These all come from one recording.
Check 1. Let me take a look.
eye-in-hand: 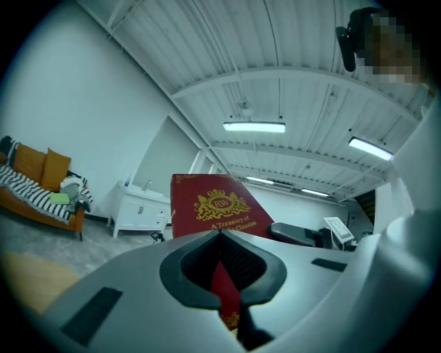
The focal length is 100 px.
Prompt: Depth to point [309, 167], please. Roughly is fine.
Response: 3.1 metres.

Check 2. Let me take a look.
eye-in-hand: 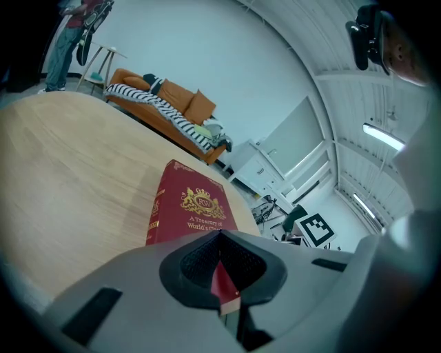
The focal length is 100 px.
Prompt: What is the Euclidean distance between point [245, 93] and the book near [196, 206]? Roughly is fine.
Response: About 2.1 metres.

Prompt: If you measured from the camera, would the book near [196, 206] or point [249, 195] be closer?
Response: The book near [196, 206], it seems.

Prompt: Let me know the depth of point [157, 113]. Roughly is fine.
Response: Point [157, 113] sits about 1.0 metres away.

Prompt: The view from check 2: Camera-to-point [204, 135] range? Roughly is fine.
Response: Looks like 1.3 metres.

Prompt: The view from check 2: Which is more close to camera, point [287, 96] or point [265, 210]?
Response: Point [265, 210] sits closer.

